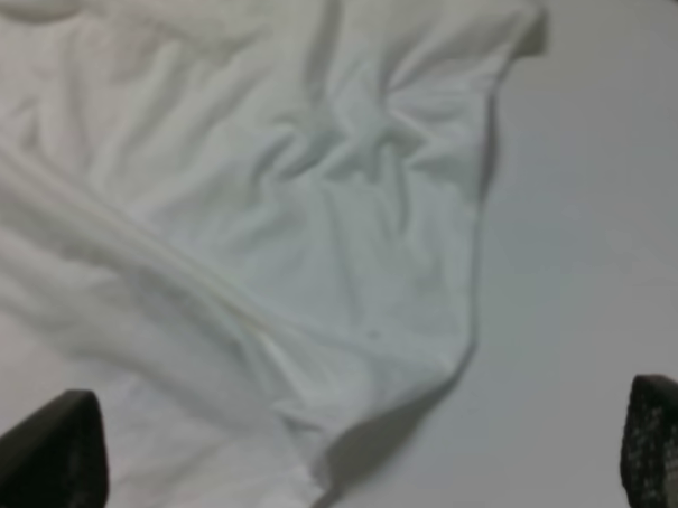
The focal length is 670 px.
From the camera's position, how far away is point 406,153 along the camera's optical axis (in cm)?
39.7

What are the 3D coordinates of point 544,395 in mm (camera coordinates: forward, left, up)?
(371, -112, -78)

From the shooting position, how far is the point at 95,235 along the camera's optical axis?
0.347 meters

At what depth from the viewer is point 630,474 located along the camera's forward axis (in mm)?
118

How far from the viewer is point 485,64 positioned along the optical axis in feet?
1.366

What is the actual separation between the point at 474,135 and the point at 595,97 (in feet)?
0.269

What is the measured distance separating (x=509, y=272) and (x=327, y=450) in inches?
5.62

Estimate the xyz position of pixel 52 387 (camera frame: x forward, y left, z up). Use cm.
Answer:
(34.7, 14.6, -6.8)

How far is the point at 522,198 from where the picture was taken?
39.8cm

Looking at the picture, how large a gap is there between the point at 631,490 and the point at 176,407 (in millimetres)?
269

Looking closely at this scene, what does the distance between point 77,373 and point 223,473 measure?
9.0 centimetres

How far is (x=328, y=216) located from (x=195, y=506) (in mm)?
167

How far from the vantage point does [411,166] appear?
15.58 inches

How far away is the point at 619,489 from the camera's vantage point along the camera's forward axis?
363 millimetres

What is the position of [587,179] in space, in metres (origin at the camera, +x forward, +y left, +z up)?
(0.405, -0.148, 0.044)

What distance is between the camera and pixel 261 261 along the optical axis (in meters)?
0.372

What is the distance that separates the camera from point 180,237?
14.57 inches

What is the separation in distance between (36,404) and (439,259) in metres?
0.226
